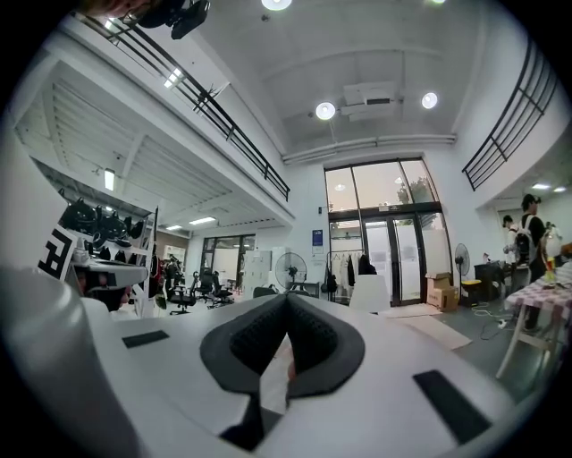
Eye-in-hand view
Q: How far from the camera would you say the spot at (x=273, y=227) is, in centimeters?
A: 436.7 cm, roughly.
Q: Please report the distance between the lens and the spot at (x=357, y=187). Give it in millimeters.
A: Its depth is about 3917 mm.
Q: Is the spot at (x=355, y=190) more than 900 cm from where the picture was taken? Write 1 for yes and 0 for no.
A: 0
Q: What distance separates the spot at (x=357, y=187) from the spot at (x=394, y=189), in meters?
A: The distance is about 1.158 m.
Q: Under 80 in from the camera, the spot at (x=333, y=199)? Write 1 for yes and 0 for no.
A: 0
